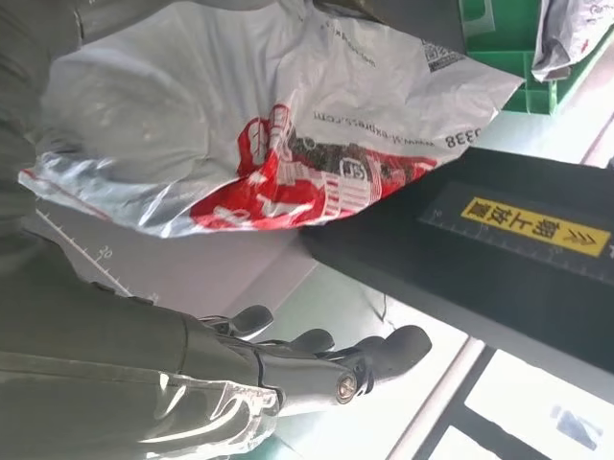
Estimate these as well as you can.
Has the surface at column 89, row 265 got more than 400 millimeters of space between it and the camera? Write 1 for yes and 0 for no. 0
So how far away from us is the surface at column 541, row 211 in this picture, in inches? about 11.1 inches
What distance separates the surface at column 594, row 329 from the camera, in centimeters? about 21.5 centimeters
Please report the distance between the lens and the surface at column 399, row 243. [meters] about 0.312 meters
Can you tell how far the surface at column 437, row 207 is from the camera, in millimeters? about 324 millimeters
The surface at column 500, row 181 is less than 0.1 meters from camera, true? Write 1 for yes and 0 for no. 0
